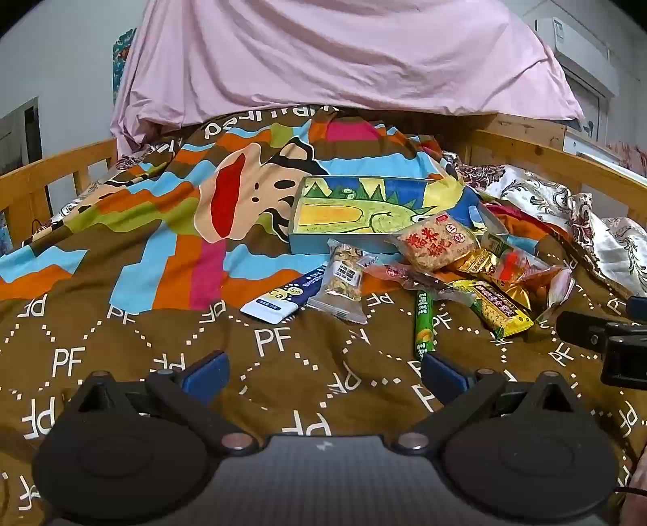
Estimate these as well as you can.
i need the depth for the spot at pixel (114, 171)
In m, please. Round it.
0.57 m
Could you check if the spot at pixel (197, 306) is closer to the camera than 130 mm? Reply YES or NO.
NO
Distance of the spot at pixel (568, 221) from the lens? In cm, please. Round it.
41 cm
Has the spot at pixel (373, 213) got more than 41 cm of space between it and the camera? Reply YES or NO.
YES
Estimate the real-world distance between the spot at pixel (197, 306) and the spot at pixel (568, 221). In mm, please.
601 mm
